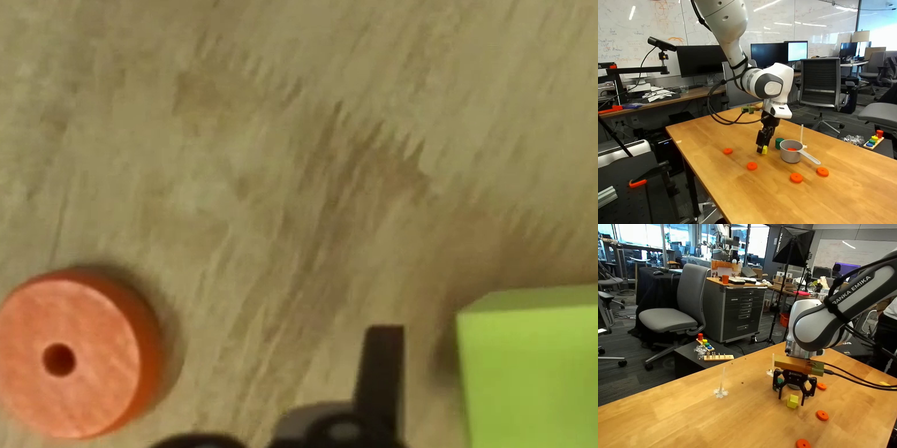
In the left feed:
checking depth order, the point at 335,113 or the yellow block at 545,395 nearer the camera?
The yellow block at 545,395.
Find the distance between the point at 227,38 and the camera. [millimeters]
184 mm.
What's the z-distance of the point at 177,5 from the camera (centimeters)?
18.7 cm.
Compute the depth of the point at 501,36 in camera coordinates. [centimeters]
16.9 cm.
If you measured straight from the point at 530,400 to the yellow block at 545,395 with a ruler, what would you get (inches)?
0.1 in.
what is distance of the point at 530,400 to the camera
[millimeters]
138 mm.
